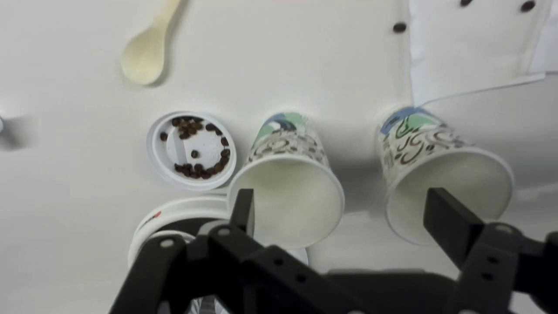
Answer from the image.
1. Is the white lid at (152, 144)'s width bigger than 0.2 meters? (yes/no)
No
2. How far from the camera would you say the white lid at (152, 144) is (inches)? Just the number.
13.1
